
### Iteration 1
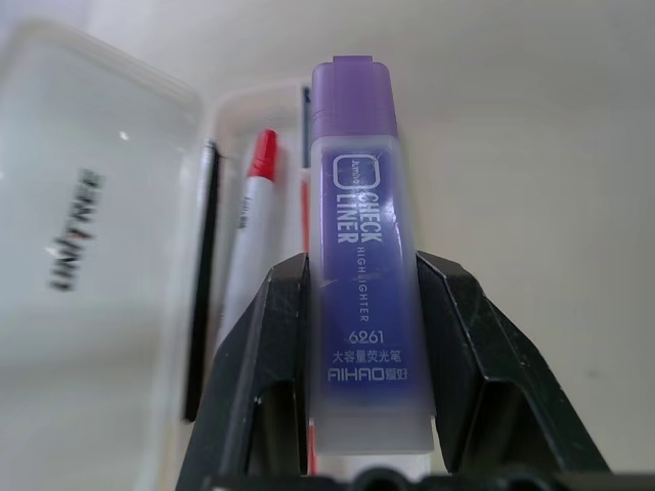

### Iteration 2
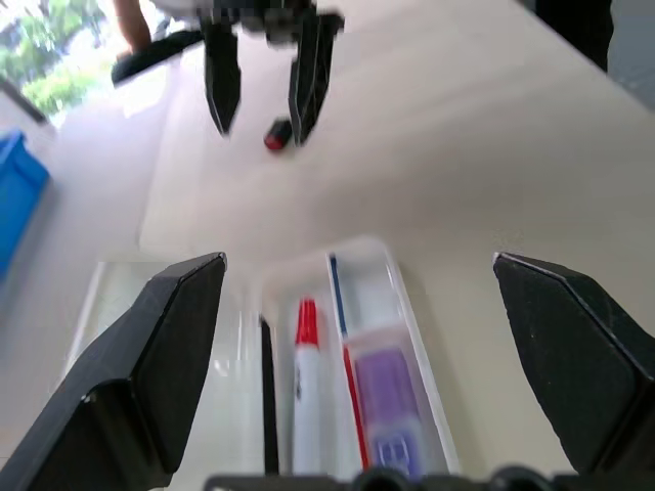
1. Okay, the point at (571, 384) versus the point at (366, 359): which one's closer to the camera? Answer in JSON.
{"value": "point at (571, 384)"}
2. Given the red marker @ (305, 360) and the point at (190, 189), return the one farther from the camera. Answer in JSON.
{"value": "point at (190, 189)"}
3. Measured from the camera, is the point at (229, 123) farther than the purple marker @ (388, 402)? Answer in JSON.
{"value": true}
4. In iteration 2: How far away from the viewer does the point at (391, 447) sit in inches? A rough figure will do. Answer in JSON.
{"value_in": 7}
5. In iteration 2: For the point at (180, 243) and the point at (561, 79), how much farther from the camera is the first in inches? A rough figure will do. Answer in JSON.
{"value_in": 2}
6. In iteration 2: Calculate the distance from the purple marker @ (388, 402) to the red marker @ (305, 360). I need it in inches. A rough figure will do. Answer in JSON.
{"value_in": 2}
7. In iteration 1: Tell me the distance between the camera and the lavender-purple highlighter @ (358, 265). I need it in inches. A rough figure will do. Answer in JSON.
{"value_in": 3}
